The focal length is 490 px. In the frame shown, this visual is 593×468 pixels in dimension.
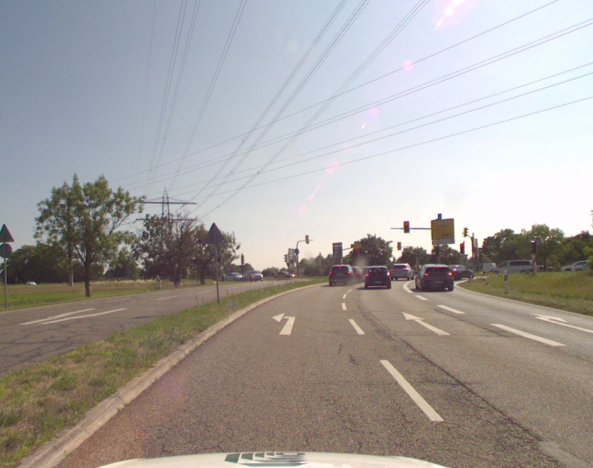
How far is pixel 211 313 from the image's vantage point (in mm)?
13166

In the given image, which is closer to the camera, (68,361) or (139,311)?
(68,361)

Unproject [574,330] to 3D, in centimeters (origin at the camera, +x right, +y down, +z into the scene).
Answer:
(611, 214, 1133)

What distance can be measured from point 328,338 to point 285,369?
10.5ft

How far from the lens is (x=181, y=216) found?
135ft

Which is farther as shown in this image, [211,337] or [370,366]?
[211,337]

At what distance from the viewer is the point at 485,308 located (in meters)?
16.6

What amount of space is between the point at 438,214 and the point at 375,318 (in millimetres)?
46575

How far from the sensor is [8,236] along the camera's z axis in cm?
1871

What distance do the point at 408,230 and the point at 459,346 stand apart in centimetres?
4928

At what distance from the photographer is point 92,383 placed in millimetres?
5484

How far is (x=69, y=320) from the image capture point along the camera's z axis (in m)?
13.8

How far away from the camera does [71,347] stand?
29.4 feet

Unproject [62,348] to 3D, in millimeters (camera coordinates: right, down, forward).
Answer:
(-4520, 2151, 8900)

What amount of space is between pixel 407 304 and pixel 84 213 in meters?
17.8

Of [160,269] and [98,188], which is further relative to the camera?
[160,269]

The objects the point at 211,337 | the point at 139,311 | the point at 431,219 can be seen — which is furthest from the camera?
the point at 431,219

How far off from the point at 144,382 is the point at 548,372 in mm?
5489

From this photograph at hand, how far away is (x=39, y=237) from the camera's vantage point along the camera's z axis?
1096 inches

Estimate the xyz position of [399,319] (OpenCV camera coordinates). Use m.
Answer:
(2.70, 2.32, 13.35)

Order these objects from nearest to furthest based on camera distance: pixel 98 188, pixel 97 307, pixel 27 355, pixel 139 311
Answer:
pixel 27 355, pixel 139 311, pixel 97 307, pixel 98 188

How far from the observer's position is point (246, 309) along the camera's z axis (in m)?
16.0

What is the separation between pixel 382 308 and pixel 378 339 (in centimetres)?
732
